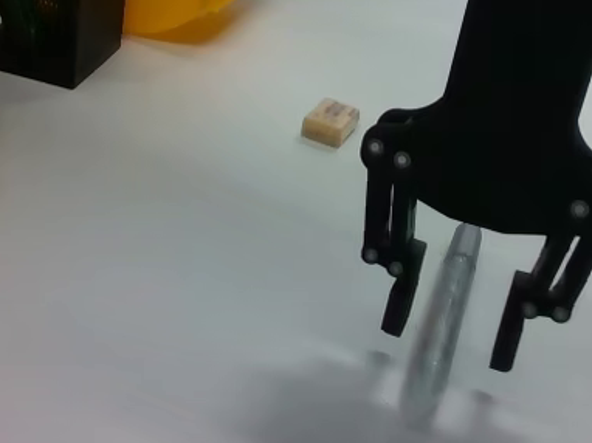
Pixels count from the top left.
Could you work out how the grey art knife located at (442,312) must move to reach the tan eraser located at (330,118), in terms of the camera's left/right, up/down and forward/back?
Left by 0.038 m, up by 0.083 m and forward by 0.123 m.
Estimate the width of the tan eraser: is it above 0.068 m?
No.
